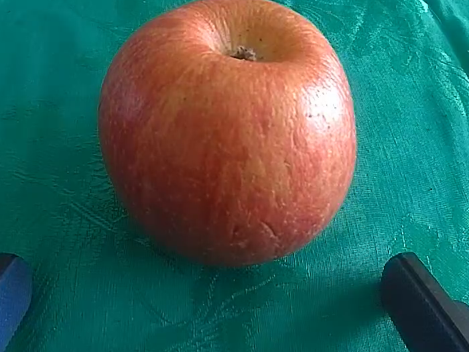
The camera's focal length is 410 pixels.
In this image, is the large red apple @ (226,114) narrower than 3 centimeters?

No

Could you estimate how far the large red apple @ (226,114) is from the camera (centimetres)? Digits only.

7.6

